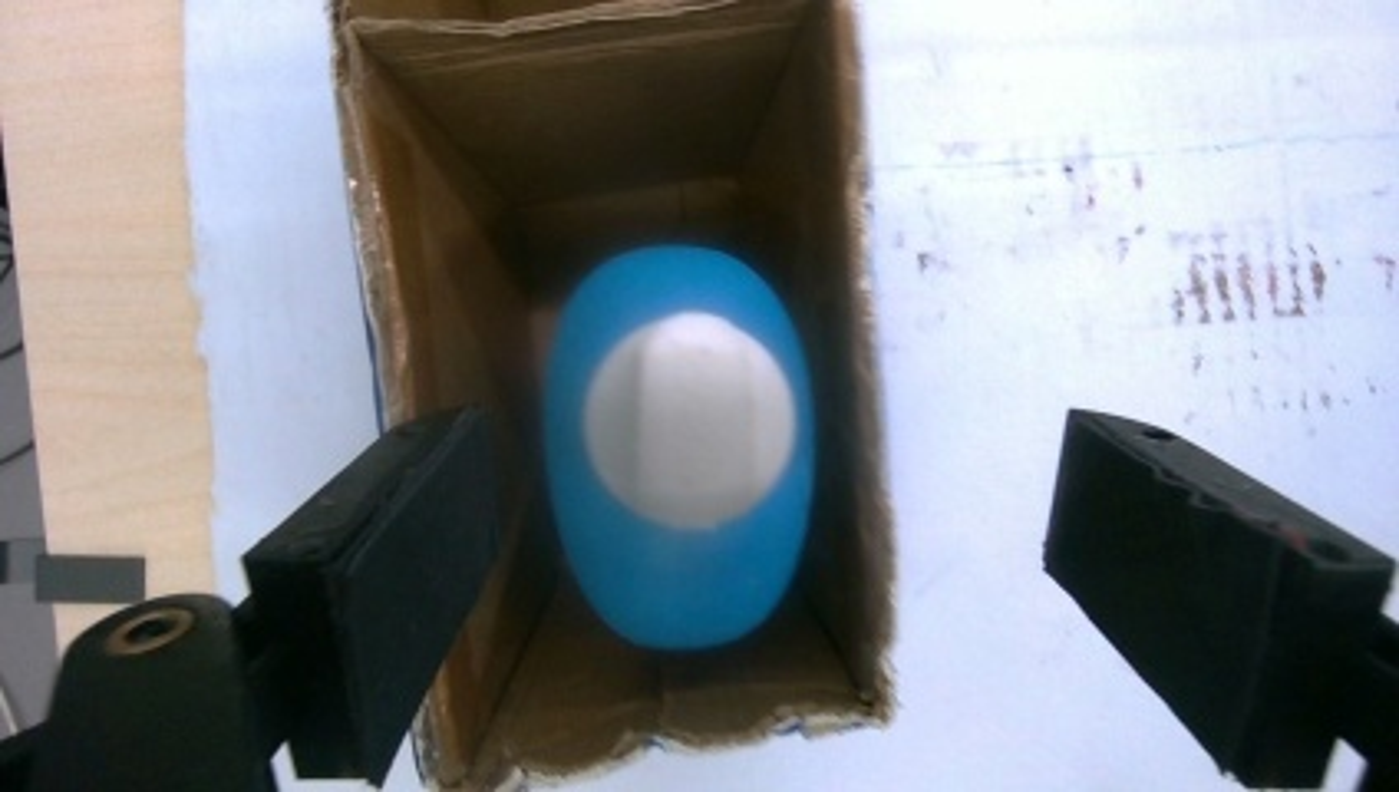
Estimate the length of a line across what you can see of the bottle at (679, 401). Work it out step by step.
Physical size ≈ 8.6 cm
Endpoints: (679, 245), (679, 648)
Apparent size = 648 − 245 = 403 px
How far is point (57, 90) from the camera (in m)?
0.305
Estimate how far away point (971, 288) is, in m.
0.310
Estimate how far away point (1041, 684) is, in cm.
31.7
